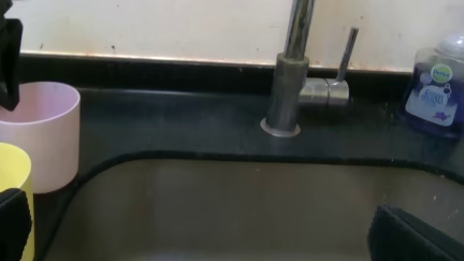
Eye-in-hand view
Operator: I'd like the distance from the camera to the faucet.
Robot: Around 0.406 metres.
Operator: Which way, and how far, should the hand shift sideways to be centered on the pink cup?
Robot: 0.133 metres to the left.
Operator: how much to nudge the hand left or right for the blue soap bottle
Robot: 0.296 metres to the right.
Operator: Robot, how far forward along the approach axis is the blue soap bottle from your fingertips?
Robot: Around 0.317 metres.
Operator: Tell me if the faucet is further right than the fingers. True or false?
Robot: True.
